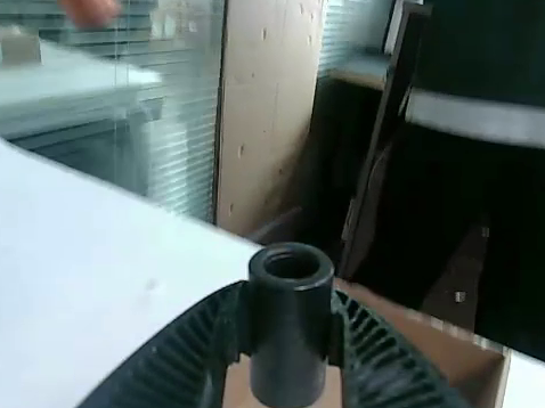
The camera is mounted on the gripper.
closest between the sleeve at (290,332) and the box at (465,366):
sleeve
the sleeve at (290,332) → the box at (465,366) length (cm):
28.1
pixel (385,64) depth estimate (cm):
165.1
